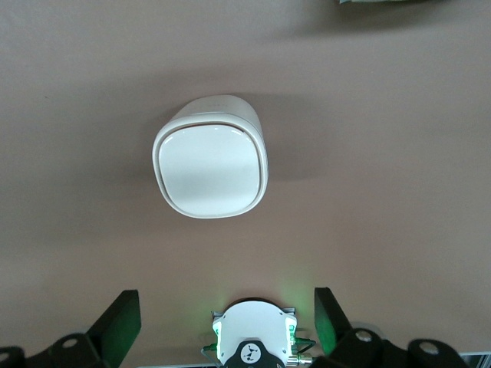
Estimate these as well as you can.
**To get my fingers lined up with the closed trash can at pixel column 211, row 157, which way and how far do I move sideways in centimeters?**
3.3 centimeters left or so.

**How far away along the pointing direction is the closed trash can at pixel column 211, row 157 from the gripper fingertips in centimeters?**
18.7 centimeters forward.

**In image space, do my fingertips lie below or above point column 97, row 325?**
The fingertips appear above point column 97, row 325 in the picture.

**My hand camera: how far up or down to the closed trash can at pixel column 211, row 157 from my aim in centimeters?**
Nudge it 6.0 centimeters up.

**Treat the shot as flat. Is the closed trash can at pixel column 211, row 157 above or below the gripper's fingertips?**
In the shot, the closed trash can at pixel column 211, row 157 is above the gripper's fingertips.

